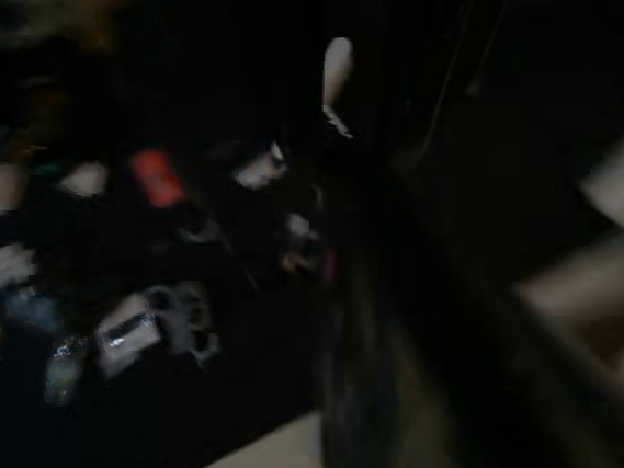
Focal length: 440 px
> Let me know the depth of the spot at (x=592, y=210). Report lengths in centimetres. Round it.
65 cm
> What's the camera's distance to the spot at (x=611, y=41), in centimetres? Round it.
60 cm
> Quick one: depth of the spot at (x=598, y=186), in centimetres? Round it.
63 cm
